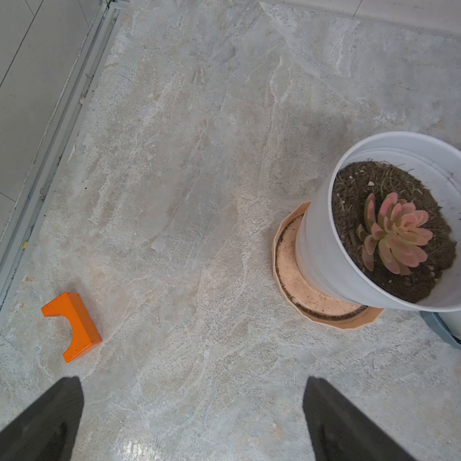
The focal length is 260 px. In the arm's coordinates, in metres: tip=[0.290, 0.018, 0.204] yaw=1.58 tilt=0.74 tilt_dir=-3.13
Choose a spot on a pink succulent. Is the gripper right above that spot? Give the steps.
Pink succulent: pixel (397, 233)
Going straight down, the gripper lands at: (193, 340)
Gap right in the image ~ 0.164 m
Gap up in the image ~ 0.081 m
Image right, in the arm's axes = (cos(yaw), sin(yaw)) = (cos(1.58), sin(1.58)) = (-0.009, 1.000)
Image up, in the arm's axes = (-sin(yaw), cos(yaw)) = (-1.000, -0.009)
Move = gap right * image right + gap up * image up = 0.164 * (-0.009, 1.000) + 0.081 * (-1.000, -0.009) = (-0.082, 0.163) m
New position = tip + move = (0.290, 0.018) + (-0.082, 0.163) = (0.208, 0.181) m
Length of the move = sqrt((-0.082)**2 + 0.163**2) = 0.182 m
Lined up (within 0.02 m)? 0.182 >= 0.02, so no
